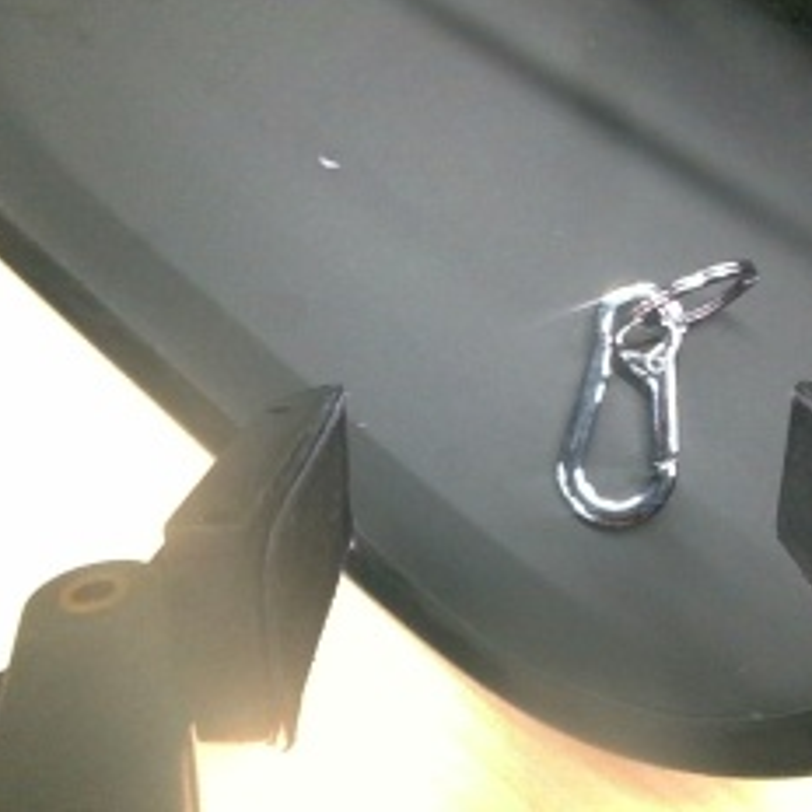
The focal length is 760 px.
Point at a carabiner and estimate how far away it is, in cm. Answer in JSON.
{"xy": [645, 358], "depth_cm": 15.9}
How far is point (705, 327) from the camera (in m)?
0.160
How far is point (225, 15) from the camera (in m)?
0.180
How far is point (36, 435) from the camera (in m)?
0.165
